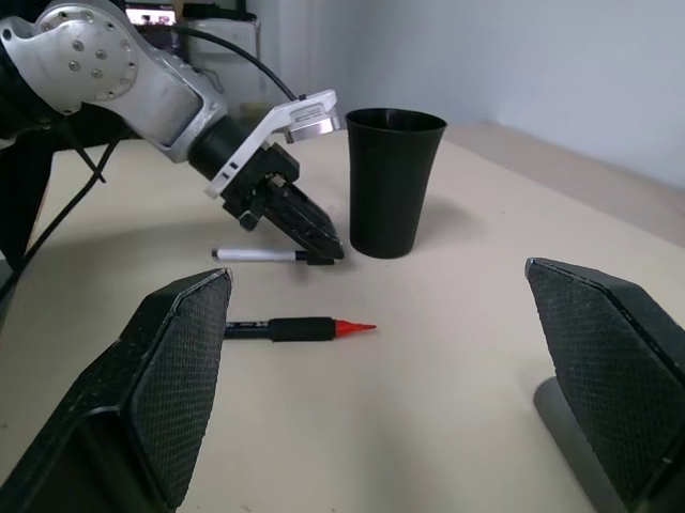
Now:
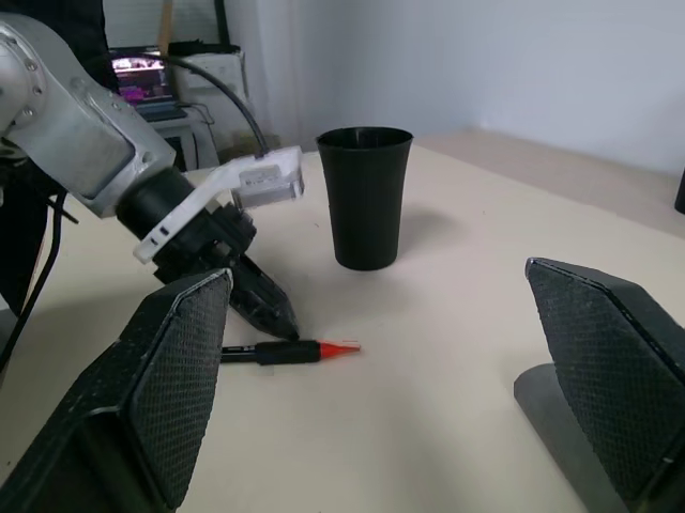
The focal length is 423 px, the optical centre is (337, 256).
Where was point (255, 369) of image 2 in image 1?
[268, 345]
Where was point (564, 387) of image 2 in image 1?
on the gripper
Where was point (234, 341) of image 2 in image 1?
[247, 316]
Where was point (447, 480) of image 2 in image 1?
[462, 476]
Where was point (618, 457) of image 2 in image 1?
on the gripper
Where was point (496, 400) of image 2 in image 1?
[511, 400]
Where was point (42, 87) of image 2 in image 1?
moved
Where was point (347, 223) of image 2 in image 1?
[369, 207]
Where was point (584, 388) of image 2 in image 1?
on the gripper
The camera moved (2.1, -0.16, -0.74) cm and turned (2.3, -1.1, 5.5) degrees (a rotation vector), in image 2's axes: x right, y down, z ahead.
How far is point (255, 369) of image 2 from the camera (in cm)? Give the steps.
In image 1: (268, 345)
Lens distortion: small
With the camera's turn undone = (268, 345) rotated by (-2.3, 1.1, -5.5) degrees = (285, 368)
Shift in x = 285 − 255 = 30 px
Pixels from centre = 285 − 337 = -52 px
Depth = (focal length × move right − pixels from centre × move ahead) ÷ shift = (423 × 2.1 − (-52) × (-0.74)) ÷ 30 = (888.3 − 38.48) ÷ 30 = 849.82 ÷ 30 = 28.3 cm
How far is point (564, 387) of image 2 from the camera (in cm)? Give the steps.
In image 1: it moves with the camera, so can't triangulate
Depth ≈ 8.6 cm
